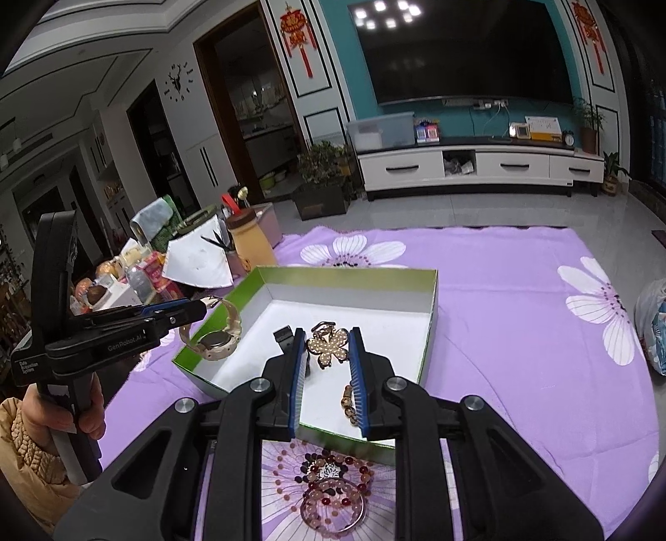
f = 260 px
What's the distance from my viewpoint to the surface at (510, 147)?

1.260m

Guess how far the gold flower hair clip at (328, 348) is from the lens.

0.122m

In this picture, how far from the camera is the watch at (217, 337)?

0.238m

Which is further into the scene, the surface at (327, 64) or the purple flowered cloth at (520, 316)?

the surface at (327, 64)

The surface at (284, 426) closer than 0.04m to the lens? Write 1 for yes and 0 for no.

0

